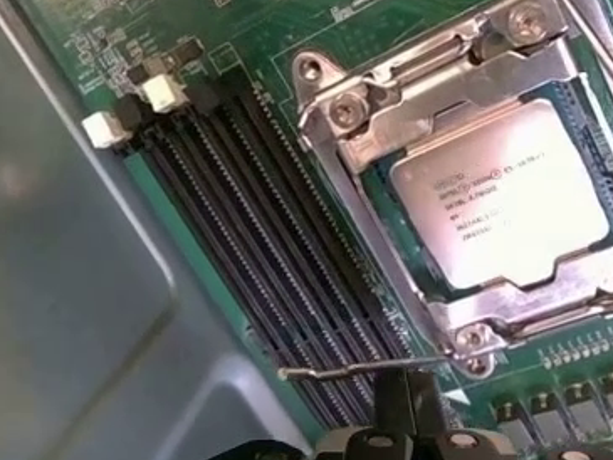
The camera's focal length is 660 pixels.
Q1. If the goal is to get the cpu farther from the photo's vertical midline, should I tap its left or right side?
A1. Left.

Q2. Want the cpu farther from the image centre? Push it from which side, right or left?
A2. Left.

